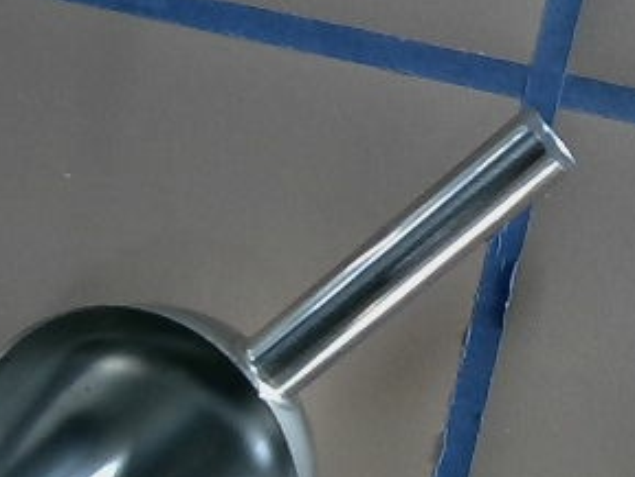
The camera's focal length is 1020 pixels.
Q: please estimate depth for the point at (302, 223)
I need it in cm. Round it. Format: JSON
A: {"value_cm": 30}
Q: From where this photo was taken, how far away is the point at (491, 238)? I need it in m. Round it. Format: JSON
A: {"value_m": 0.29}
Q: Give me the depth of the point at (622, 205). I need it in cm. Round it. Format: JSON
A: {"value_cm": 29}
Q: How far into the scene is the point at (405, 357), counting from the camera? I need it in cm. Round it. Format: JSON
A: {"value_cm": 30}
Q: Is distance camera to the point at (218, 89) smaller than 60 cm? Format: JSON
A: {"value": true}
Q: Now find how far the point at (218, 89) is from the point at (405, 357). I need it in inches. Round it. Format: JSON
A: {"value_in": 4}
